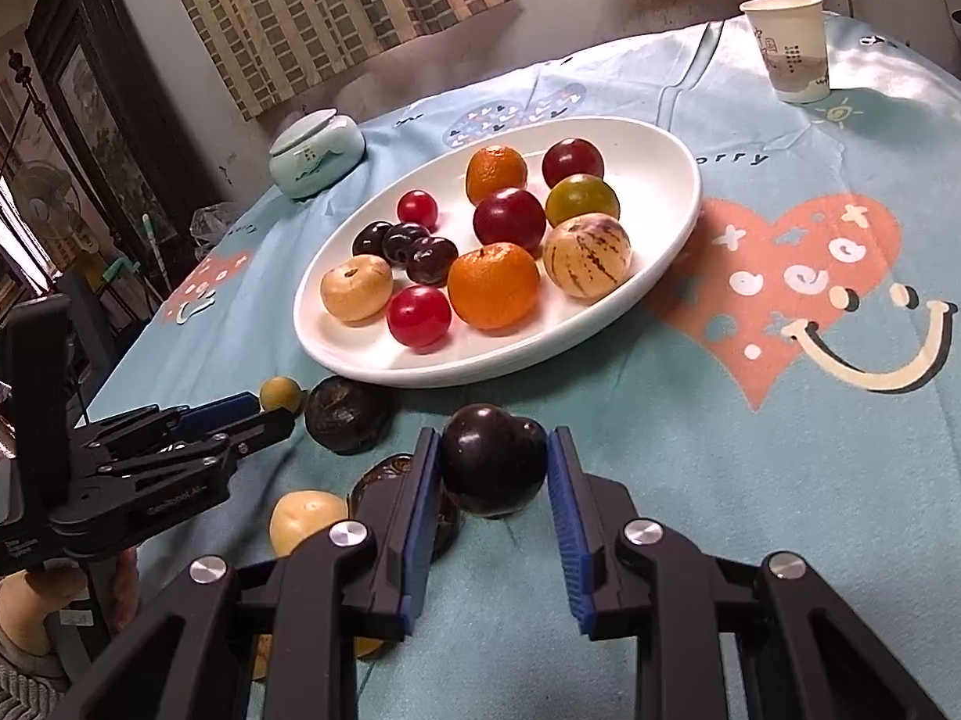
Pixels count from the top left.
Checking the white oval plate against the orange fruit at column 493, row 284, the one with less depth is the orange fruit.
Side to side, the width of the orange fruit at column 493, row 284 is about 45 millimetres.
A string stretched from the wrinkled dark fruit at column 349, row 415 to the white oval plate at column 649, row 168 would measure 225 millimetres.
